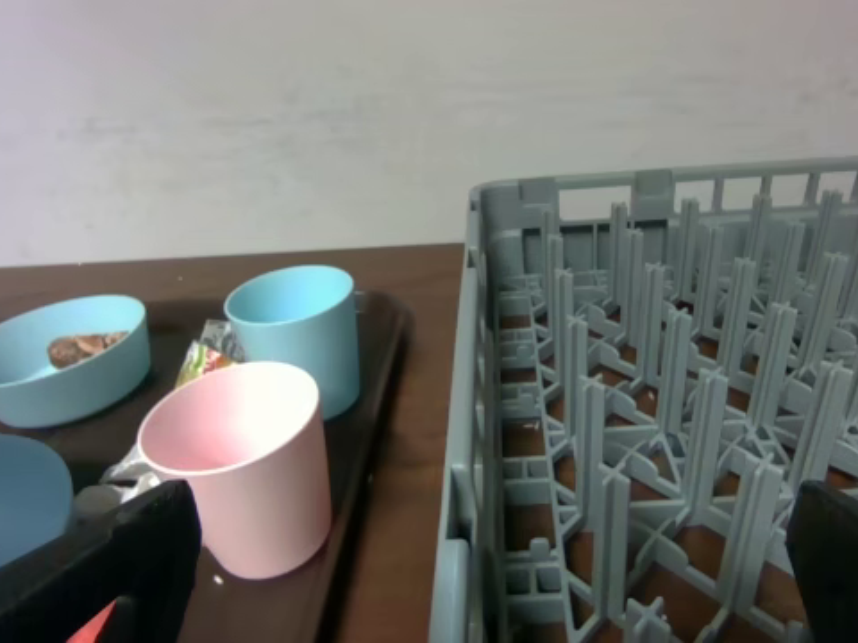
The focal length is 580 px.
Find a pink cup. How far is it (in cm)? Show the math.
Location: (229, 436)
Opposite edges: (200, 377), (319, 547)
Size in pixels = sqrt((319 - 200)^2 + (547 - 377)^2) = 208 px
Physical size ≈ 10.0 cm
Depth = focal length * physical size / size in pixels = 580 * 10.0 / 208 = 27.9 cm
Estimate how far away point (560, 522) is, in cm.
28.1
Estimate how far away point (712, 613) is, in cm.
24.4
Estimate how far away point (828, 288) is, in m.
0.36
